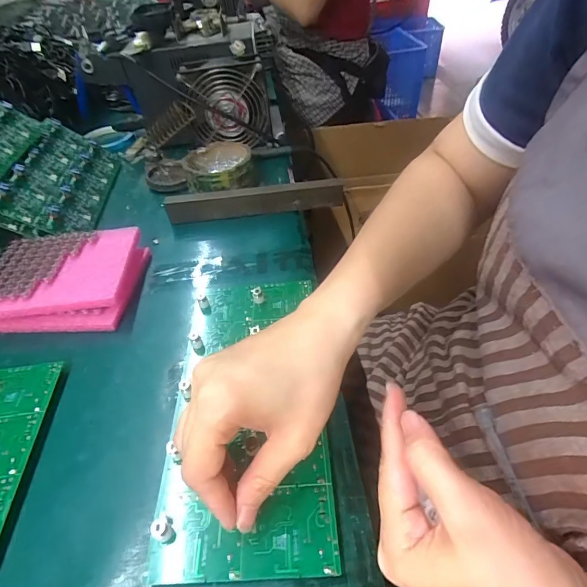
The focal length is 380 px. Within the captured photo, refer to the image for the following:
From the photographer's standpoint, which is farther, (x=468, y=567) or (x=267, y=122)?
(x=267, y=122)

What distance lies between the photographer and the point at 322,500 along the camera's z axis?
23.0 cm

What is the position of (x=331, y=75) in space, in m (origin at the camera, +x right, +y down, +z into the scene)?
(0.108, -0.631, 1.097)

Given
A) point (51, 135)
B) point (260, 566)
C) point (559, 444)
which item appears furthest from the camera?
point (51, 135)

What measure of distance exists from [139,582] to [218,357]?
0.135 m

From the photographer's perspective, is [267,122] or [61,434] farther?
[267,122]

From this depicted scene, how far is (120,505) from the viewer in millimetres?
243

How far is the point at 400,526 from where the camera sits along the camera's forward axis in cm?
17.9

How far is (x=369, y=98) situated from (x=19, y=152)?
1075 mm

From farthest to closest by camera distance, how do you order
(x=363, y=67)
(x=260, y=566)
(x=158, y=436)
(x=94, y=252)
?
(x=363, y=67)
(x=94, y=252)
(x=158, y=436)
(x=260, y=566)

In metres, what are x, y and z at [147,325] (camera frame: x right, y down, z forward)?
(-0.139, 0.031, 0.358)

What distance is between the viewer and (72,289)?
0.349 metres

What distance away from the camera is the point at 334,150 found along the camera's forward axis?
115.3cm

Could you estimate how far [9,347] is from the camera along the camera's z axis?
34.7cm

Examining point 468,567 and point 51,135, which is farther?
point 51,135

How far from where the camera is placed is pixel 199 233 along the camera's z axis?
0.465 metres

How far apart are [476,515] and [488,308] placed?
0.536 ft

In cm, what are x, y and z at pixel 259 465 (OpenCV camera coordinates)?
(-1.9, 9.4, 20.7)

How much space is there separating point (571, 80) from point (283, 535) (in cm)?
29.8

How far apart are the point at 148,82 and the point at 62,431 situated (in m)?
0.464

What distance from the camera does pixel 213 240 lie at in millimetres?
445

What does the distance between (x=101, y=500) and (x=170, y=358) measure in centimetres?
11.5

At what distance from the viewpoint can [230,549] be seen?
215mm
